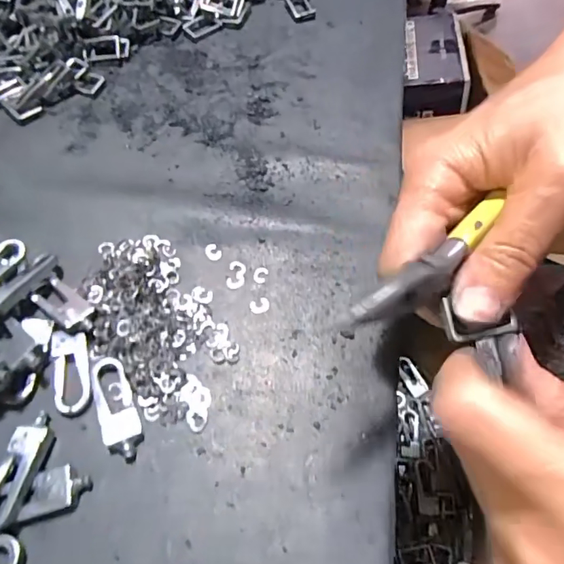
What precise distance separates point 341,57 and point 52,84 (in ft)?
0.62

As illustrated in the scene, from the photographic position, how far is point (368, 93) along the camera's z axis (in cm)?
30.2

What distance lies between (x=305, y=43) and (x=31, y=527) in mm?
320

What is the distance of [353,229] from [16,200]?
0.18 m

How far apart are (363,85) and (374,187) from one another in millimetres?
88

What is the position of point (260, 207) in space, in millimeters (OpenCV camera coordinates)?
(-12, -40, 250)

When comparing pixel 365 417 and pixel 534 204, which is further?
pixel 365 417

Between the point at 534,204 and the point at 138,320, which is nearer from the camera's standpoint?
the point at 534,204

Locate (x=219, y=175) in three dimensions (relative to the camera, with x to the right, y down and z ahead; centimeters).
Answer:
(-3.5, -6.0, 26.5)

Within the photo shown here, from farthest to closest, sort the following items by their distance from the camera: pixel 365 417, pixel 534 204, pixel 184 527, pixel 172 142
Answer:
pixel 172 142, pixel 365 417, pixel 184 527, pixel 534 204

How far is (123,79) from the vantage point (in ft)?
1.01

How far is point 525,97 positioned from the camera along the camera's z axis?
161 mm

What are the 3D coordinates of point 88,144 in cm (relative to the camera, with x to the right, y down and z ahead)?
(-11.6, -8.2, 28.0)

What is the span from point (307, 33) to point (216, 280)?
0.21 metres

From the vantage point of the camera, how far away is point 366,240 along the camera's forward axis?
242mm

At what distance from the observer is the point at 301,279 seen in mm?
232

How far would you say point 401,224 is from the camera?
0.17 m

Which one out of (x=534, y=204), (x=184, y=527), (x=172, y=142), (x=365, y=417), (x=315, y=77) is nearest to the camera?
(x=534, y=204)

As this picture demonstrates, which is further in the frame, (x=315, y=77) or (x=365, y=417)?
(x=315, y=77)

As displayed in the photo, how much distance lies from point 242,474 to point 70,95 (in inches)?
10.03

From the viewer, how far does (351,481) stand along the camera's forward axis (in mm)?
187

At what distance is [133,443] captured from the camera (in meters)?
0.19

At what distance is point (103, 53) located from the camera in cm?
31.6
